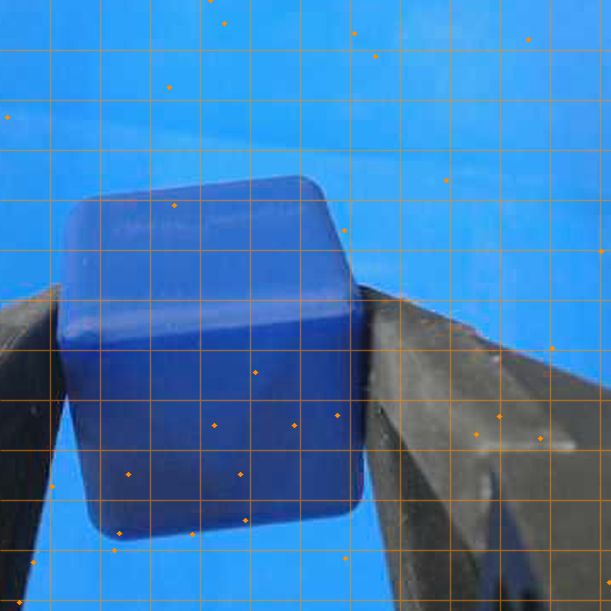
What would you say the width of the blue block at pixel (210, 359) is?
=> 1.4 in, roughly.
